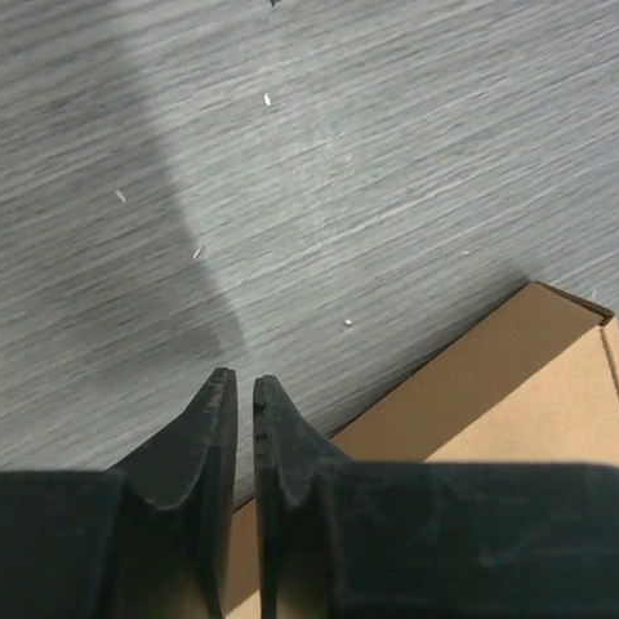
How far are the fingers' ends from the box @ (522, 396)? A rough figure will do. 9 cm
